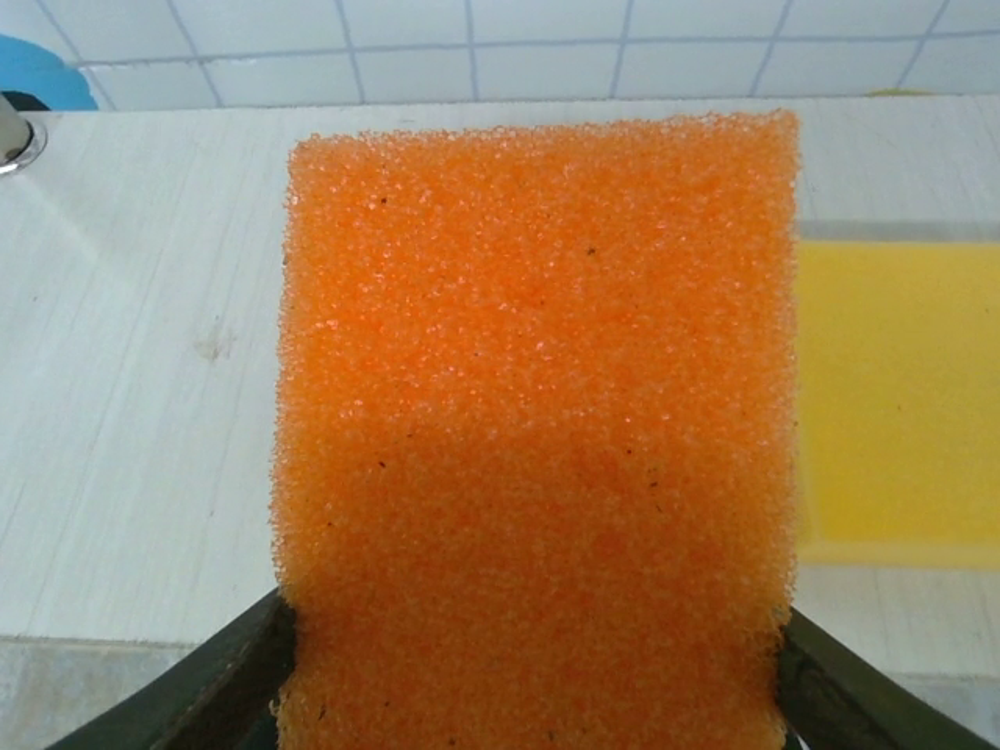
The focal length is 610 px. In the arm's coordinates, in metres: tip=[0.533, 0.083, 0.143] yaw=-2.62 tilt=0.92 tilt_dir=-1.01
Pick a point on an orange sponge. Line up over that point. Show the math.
Orange sponge: at (532, 422)
Where the gripper would land: (519, 599)
Error right in the image ≈ 0.004 m
Error up in the image ≈ 0.016 m
Image right, in the arm's axes = (cos(yaw), sin(yaw)) = (cos(-2.62), sin(-2.62)) = (-0.867, -0.498)
Image up, in the arm's axes = (-sin(yaw), cos(yaw)) = (0.498, -0.867)
Move = error right * image right + error up * image up = 0.004 * (-0.867, -0.498) + 0.016 * (0.498, -0.867) = (0.004, -0.016) m
Target = tip + move = (0.533, 0.083) + (0.004, -0.016) = (0.537, 0.067) m
Length of the move = sqrt(0.004^2 + (-0.016)^2) = 0.016 m
Lined up before moving (within 0.02 m)? 0.016 < 0.02, so yes
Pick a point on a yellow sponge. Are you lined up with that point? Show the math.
Yellow sponge: at (899, 391)
Where the gripper would land: (519, 599)
Error right in the image ≈ 0.095 m
Error up in the image ≈ 0.054 m
Image right, in the arm's axes = (cos(yaw), sin(yaw)) = (cos(-2.62), sin(-2.62)) = (-0.867, -0.498)
Image up, in the arm's axes = (-sin(yaw), cos(yaw)) = (0.498, -0.867)
Move = error right * image right + error up * image up = 0.095 * (-0.867, -0.498) + 0.054 * (0.498, -0.867) = (-0.055, -0.094) m
Target = tip + move = (0.533, 0.083) + (-0.055, -0.094) = (0.478, -0.011) m
Length of the move = sqrt((-0.055)^2 + (-0.094)^2) = 0.109 m
Lined up (within 0.02 m)? 0.109 >= 0.02, so no
